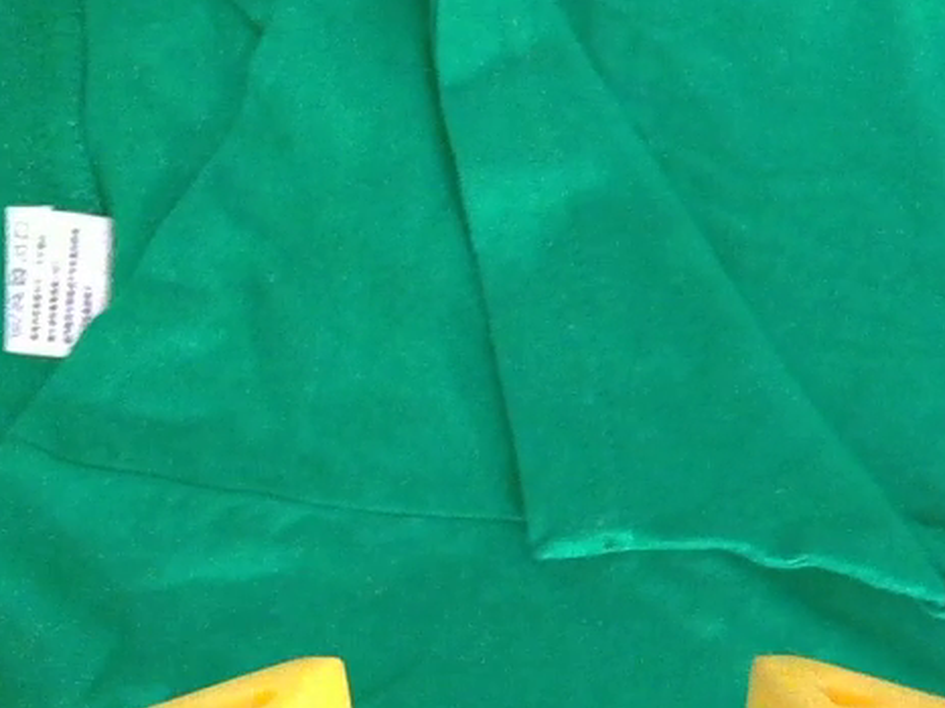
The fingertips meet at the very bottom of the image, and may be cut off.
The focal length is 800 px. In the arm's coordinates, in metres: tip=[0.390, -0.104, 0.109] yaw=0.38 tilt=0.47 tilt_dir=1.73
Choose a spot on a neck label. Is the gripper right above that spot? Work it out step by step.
Neck label: pixel (57, 282)
Where the gripper would land: (504, 557)
Gap right in the picture ≈ -0.094 m
Gap up in the picture ≈ 0.060 m
Picture right, in the arm's axes = (cos(yaw), sin(yaw)) = (cos(0.38), sin(0.38)) = (0.929, 0.371)
Picture up, in the arm's axes = (-sin(yaw), cos(yaw)) = (-0.371, 0.929)
Move = gap right * picture right + gap up * picture up = -0.094 * (0.929, 0.371) + 0.060 * (-0.371, 0.929) = (-0.110, 0.021) m
Target = tip + move = (0.390, -0.104) + (-0.110, 0.021) = (0.280, -0.083) m
Length of the move = sqrt((-0.110)^2 + 0.021^2) = 0.112 m
Lined up (within 0.02 m)? 0.112 >= 0.02, so no
